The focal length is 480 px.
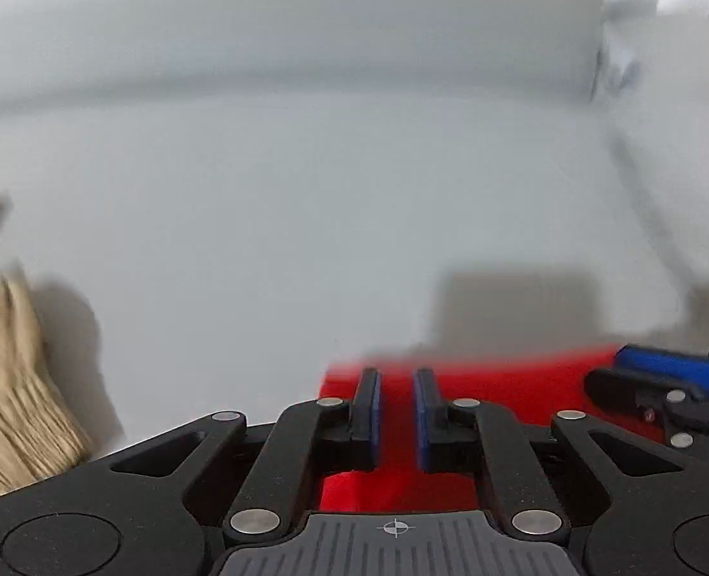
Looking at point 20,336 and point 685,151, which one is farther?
point 685,151

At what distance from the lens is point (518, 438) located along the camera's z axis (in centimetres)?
8.3

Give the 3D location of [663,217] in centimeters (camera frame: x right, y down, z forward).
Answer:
(25.9, -5.9, 34.1)

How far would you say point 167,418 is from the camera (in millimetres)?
203

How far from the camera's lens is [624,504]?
0.058m

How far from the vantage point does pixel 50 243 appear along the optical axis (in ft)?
0.877

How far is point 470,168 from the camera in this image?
34.0 centimetres

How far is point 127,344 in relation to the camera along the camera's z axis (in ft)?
0.748

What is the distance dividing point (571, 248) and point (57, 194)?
365 mm

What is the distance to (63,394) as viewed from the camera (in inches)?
8.01

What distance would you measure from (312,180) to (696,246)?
30.4 cm

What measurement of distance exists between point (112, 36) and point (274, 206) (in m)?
0.294

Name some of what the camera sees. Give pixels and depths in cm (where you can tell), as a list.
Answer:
- red garment (519, 383)
- grey sofa seat (262, 229): 28.6 cm

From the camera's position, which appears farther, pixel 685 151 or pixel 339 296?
pixel 685 151

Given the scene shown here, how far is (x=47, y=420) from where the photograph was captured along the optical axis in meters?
0.171

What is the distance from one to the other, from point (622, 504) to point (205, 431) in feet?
0.247

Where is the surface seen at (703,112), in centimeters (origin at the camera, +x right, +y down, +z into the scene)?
(33.3, -17.0, 35.0)

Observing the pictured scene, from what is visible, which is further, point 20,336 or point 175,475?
point 20,336
